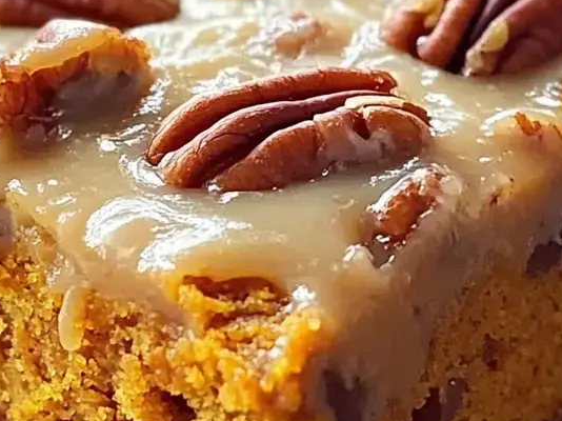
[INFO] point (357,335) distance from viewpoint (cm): 24
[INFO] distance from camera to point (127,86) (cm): 27
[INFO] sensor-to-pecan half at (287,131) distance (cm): 25
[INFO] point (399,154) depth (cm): 25
